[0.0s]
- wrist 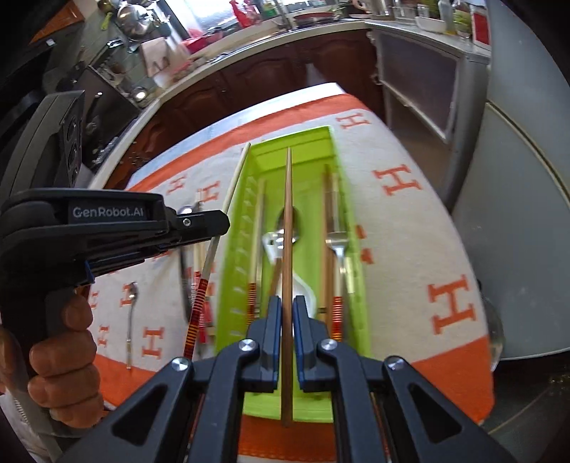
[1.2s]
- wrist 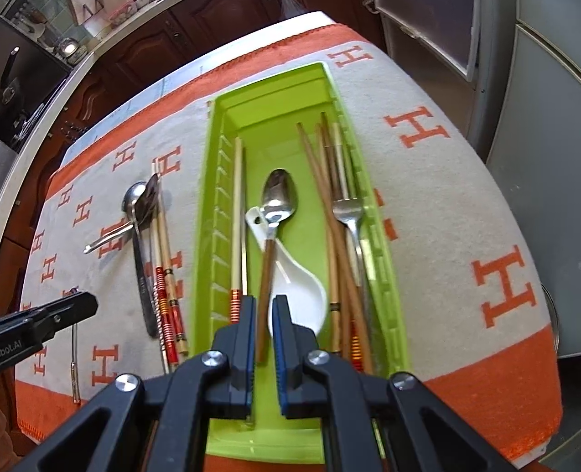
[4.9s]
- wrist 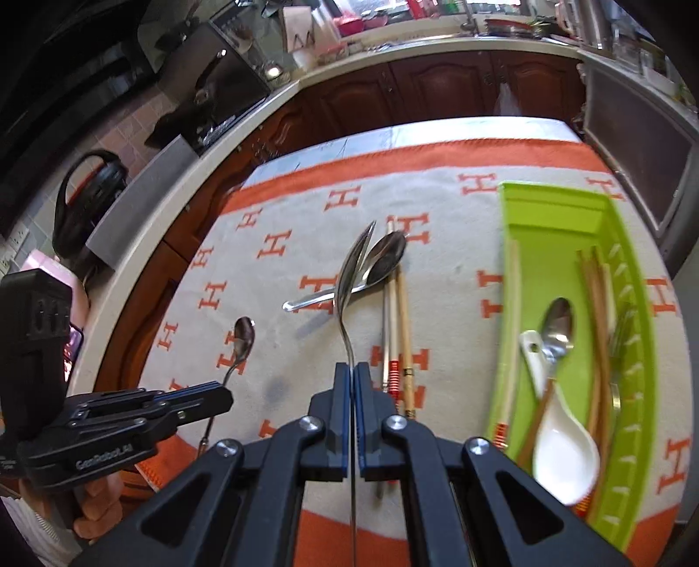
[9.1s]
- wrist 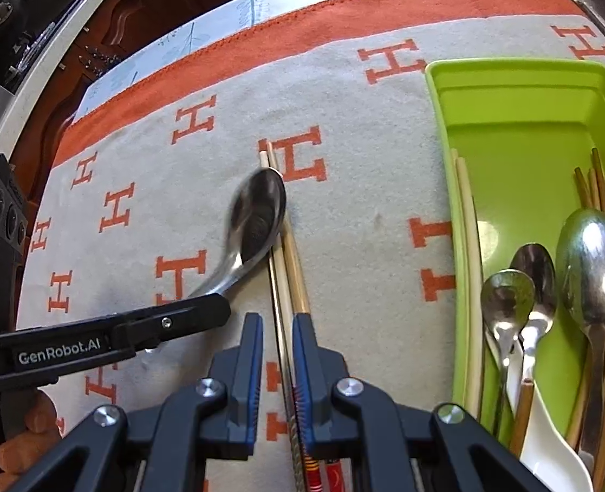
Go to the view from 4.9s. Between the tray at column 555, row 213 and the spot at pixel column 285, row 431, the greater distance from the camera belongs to the tray at column 555, row 213.
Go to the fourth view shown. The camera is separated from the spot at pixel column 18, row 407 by 9.4 cm.
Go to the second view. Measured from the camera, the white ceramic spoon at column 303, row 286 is 17.9 cm away.
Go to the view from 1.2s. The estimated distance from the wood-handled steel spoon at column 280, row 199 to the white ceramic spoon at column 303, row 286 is 7.0 cm.
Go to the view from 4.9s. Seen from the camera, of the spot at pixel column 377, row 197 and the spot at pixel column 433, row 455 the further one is the spot at pixel column 377, row 197.
